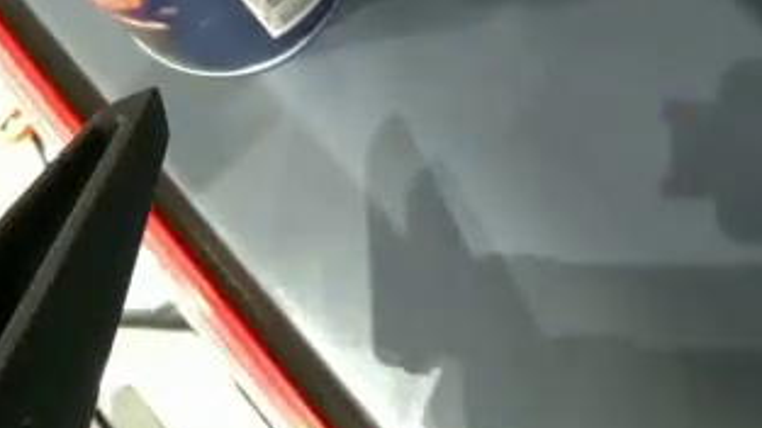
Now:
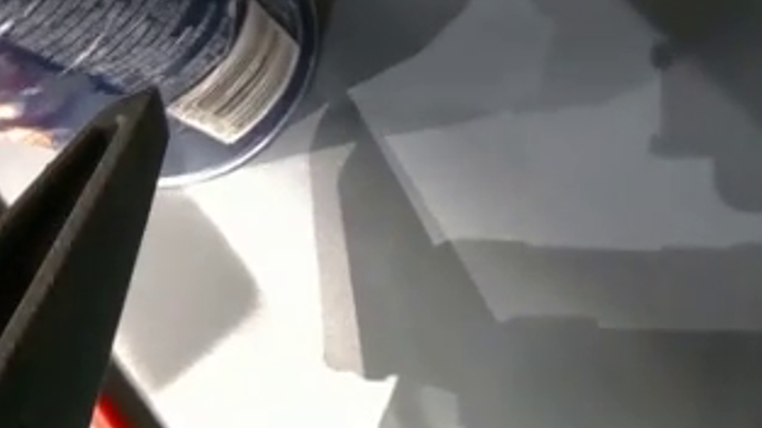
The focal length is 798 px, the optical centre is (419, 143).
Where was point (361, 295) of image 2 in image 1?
[385, 168]
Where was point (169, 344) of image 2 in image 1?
[219, 211]
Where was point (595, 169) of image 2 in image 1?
[581, 62]
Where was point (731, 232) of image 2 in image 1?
[695, 111]
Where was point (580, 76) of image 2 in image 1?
out of view
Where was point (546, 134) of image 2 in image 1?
[541, 35]
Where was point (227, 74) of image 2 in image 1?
out of view
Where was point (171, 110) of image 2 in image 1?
out of view
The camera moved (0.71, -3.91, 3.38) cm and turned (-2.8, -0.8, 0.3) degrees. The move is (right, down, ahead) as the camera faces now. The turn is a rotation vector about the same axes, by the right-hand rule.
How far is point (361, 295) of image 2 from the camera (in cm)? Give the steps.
Match in image 1: (385, 168)
Lens distortion: small
Corrected for the turn = (385, 168) rotated by (2.8, 0.8, -0.3) degrees = (396, 129)
Shift in y = 129 - 295 = -166 px
Pixels from centre = 129 - 143 = -14 px
Depth = (focal length * move down - pixels from centre * move ahead) / shift = (798 * (-3.91) - (-14) * 3.38) / (-166) = (-3120.18 - (-47.32)) / (-166) = -3072.86 / (-166) = 18.5 cm
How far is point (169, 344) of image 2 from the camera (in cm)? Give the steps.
Match in image 1: (219, 211)
Lens distortion: small
Corrected for the turn = (219, 211) rotated by (2.8, 0.8, -0.3) degrees = (232, 173)
Shift in y = 173 - 344 = -171 px
Pixels from centre = 173 - 143 = 30 px
Depth = (focal length * move down - pixels from centre * move ahead) / shift = (798 * (-3.91) - 30 * 3.38) / (-171) = (-3120.18 - 101.4) / (-171) = -3221.58 / (-171) = 18.8 cm
